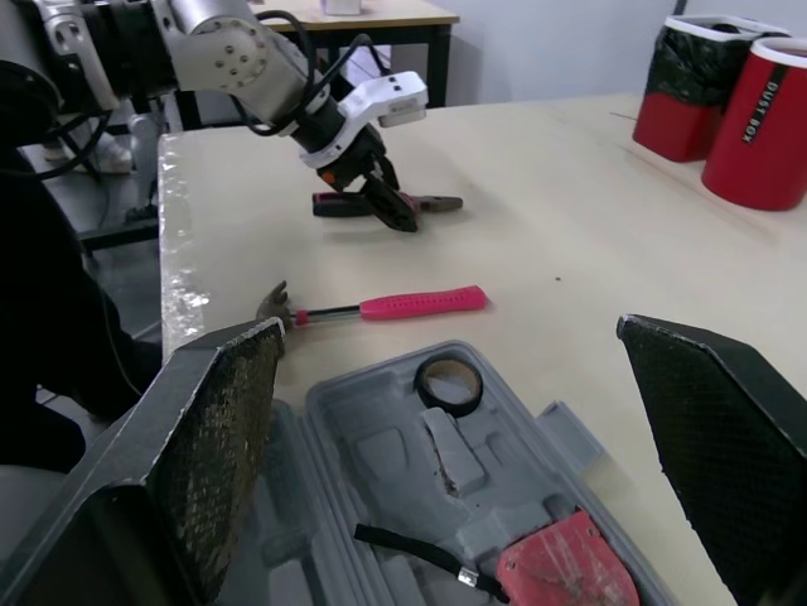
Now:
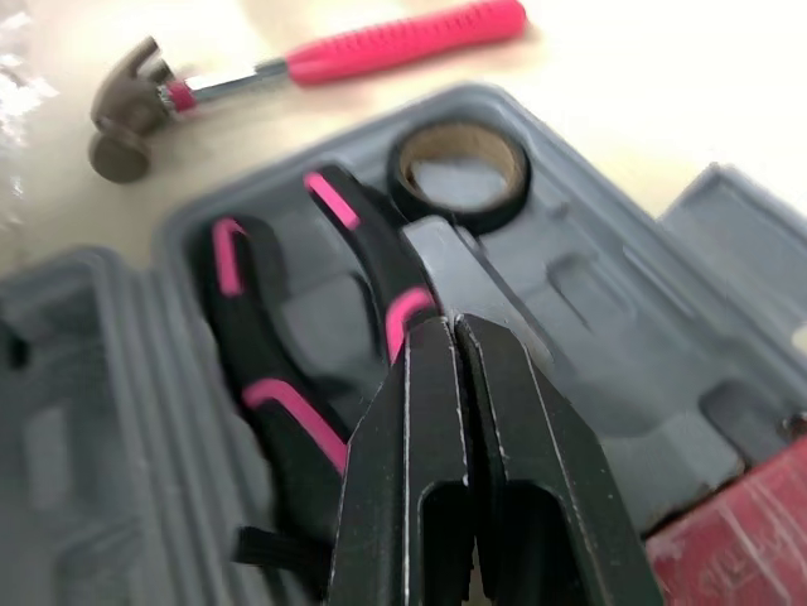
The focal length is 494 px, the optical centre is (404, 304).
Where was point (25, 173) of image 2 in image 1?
hidden
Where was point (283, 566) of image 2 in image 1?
[376, 543]
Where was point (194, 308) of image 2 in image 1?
[328, 436]
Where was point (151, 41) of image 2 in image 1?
[284, 282]
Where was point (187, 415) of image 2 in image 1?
[332, 482]
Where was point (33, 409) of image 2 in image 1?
[246, 475]
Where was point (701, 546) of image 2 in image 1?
[532, 547]
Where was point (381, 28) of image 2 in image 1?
[413, 297]
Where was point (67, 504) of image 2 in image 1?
[272, 517]
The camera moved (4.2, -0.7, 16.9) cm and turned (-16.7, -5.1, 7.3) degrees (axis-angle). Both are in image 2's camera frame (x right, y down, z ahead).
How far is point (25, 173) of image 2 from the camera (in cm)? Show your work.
Match in image 1: hidden, so can't triangulate
Depth by eye: about 19.3 cm
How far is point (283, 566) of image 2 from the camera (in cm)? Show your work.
Match in image 1: (376, 543)
Lens distortion: small
Corrected for the turn = (376, 543) rotated by (16.7, 5.1, -7.3) degrees = (440, 382)
Shift in y = 382 - 566 = -184 px
Pixels from centre = 382 - 304 = 78 px
Depth = (focal length * move down - pixels from centre * move ahead) / shift = (494 * (-0.7) - 78 * 16.9) / (-184) = (-345.8 - 1318.2) / (-184) = -1664 / (-184) = 9.0 cm
